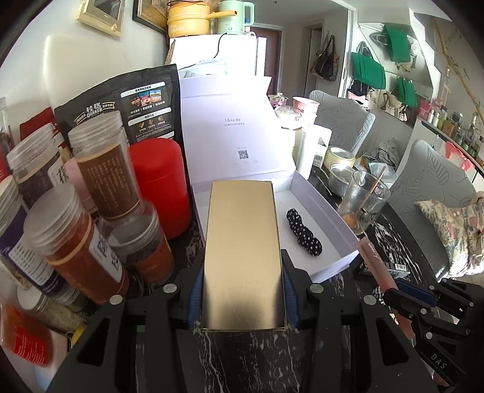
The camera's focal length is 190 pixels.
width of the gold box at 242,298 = 4.3 centimeters
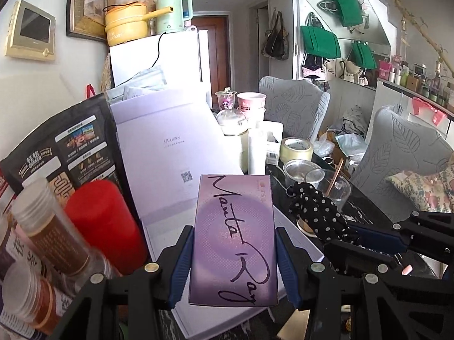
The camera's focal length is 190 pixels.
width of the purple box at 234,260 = 4.8 centimeters
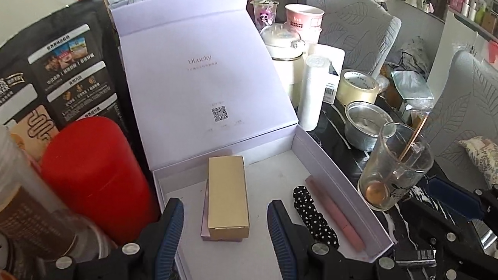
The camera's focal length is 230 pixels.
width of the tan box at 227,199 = 4.3 centimeters
